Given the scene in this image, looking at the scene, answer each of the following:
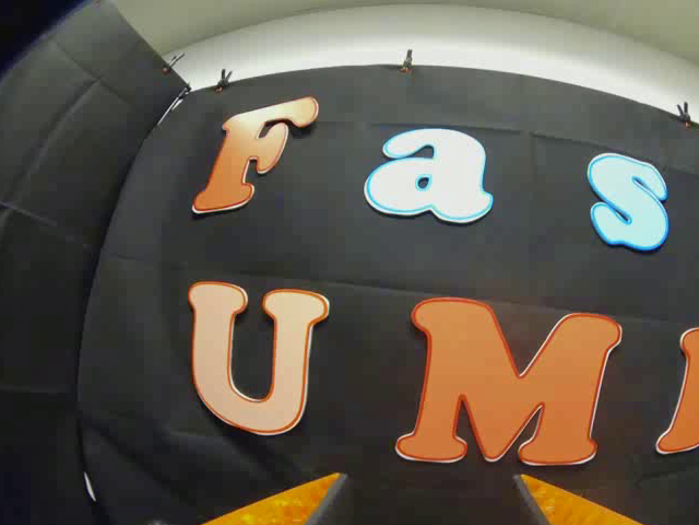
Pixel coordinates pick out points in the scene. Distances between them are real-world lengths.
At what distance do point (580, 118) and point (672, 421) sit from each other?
28.14 inches

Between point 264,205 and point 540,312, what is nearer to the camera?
point 540,312

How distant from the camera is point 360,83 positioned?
0.680 metres

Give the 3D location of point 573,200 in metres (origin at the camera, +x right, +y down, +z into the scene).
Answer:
(0.398, -0.146, 0.537)

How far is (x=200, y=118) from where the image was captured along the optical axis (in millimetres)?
757

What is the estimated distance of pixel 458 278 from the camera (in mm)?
556

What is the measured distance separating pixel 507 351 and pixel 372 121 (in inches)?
21.66

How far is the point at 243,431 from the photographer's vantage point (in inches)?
23.91

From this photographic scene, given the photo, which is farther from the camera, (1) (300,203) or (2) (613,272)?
(1) (300,203)

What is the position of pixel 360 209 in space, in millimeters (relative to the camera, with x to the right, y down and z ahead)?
(18, -107, 617)

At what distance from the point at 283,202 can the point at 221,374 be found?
0.387 metres

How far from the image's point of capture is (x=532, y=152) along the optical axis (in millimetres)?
576

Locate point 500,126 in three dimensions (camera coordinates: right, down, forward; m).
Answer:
(0.277, -0.319, 0.601)

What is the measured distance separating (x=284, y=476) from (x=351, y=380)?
0.965 feet

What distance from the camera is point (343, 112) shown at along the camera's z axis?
0.671 metres

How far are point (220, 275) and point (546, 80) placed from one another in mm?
837

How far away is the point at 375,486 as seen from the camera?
532 mm

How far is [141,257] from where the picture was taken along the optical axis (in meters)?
0.711

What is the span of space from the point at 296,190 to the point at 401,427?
1.712ft

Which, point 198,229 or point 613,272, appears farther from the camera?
point 198,229

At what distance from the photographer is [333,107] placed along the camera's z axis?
0.678m
